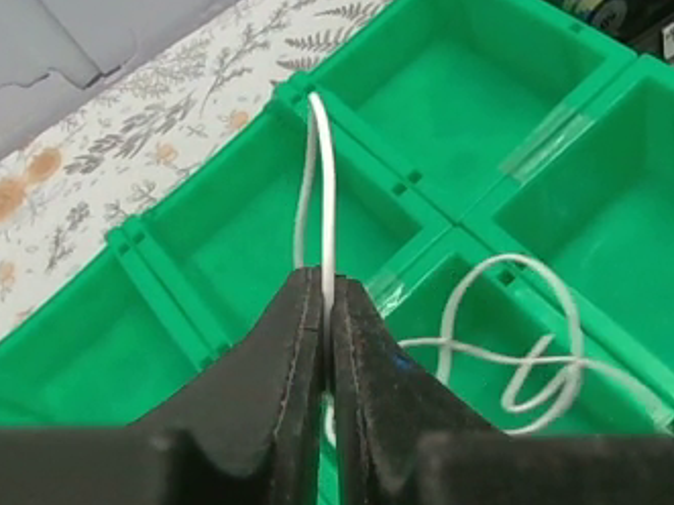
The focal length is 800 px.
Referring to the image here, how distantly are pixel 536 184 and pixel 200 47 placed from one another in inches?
12.94

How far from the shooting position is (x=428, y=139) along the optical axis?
48.3cm

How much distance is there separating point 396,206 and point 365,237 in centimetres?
7.8

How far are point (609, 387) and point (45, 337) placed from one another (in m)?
0.322

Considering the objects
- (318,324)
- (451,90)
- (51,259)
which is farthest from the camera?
(51,259)

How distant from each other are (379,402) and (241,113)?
48.2cm

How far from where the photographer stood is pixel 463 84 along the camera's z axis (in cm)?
49.3

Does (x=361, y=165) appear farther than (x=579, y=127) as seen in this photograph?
Yes

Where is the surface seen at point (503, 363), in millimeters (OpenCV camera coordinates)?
(83, 54, 399)

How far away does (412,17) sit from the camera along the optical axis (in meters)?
0.492

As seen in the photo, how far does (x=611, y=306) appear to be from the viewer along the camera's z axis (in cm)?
39.7

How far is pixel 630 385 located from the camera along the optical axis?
303 mm

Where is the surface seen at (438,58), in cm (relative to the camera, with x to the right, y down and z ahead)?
(6.6, -12.5, 50.8)

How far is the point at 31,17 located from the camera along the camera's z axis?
55.7 centimetres

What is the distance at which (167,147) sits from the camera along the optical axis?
0.558 m

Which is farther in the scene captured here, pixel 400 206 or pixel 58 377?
pixel 58 377

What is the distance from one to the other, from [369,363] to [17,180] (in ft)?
1.830

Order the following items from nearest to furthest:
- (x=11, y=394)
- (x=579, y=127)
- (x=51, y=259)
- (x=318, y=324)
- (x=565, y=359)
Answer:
(x=318, y=324) < (x=565, y=359) < (x=579, y=127) < (x=11, y=394) < (x=51, y=259)

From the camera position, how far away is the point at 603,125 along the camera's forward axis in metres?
0.365

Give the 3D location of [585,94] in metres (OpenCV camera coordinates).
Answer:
(0.116, -0.074, 0.368)

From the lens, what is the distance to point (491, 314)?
1.250ft

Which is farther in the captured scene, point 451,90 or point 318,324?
point 451,90

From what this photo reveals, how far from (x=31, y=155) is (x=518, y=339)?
0.407 metres
